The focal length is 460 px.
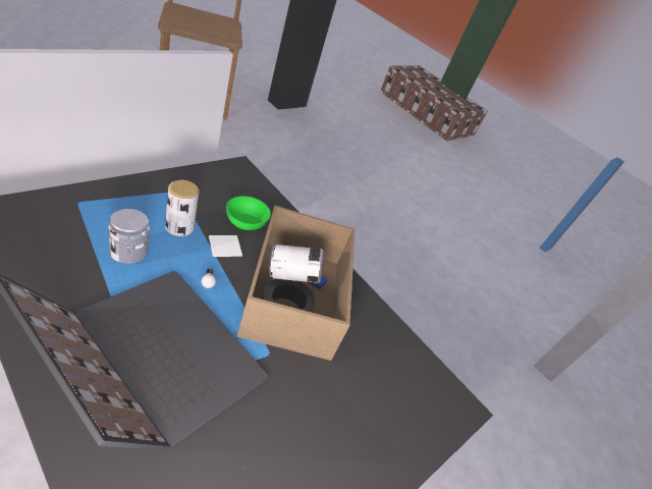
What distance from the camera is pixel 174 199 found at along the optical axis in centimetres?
100.3

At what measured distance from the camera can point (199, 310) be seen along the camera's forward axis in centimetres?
92.7

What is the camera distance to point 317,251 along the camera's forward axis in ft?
3.193

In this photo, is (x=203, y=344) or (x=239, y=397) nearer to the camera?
(x=239, y=397)

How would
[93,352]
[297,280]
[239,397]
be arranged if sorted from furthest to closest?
[297,280] → [239,397] → [93,352]

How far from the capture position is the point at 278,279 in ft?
3.279

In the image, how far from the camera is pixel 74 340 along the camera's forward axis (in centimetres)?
72.6

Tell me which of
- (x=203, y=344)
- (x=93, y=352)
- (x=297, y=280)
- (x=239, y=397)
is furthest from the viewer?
(x=297, y=280)

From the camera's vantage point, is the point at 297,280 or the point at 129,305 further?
the point at 297,280

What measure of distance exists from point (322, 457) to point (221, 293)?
39.6cm

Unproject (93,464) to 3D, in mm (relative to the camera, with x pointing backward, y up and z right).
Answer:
(-685, -329, -349)

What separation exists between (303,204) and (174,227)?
1354 mm

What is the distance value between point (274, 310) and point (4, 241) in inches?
22.56

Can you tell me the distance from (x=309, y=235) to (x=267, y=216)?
0.138 meters

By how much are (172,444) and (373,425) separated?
0.364 m

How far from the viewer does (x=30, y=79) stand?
1052 mm

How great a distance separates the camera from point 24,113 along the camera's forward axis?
109.3 cm

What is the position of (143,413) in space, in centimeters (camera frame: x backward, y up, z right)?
(-73.2, -27.0, -29.3)

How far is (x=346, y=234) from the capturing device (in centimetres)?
110.5

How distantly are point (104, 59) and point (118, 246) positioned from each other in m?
0.512

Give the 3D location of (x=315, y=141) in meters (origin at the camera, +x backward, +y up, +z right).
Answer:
(-2.910, 0.659, -0.068)

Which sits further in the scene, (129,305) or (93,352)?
(129,305)

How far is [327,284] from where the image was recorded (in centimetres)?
110.1
